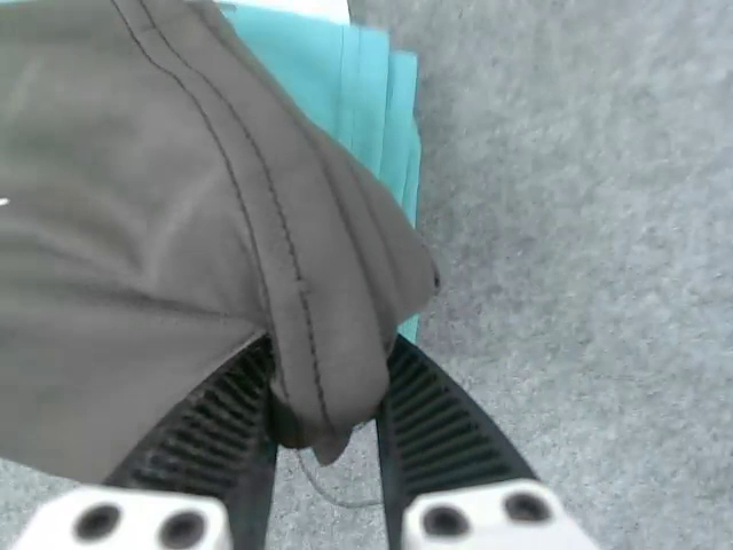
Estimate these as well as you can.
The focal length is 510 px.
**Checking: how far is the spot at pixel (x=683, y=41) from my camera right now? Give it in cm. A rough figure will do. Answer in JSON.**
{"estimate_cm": 23}

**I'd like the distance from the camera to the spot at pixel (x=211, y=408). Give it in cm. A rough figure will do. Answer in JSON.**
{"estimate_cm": 10}

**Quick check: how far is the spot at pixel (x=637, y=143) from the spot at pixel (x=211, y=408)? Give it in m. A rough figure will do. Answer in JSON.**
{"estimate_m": 0.22}

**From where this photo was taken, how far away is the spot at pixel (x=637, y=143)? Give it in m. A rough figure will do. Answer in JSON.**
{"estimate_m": 0.24}

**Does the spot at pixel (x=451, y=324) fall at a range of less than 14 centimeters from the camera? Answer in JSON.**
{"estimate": false}

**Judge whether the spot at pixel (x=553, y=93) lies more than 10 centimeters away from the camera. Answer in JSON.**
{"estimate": true}

